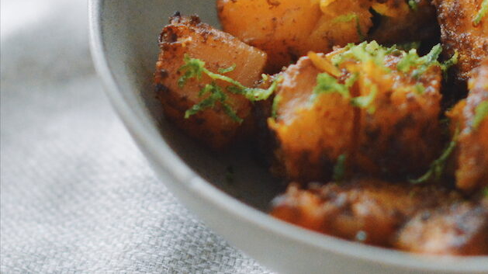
### The roasted squash cube near <358, 113> width? Answer in inches.
1 inch

### Depth to the roasted squash cube near <358, 113>, please. Answer in inches.
7 inches

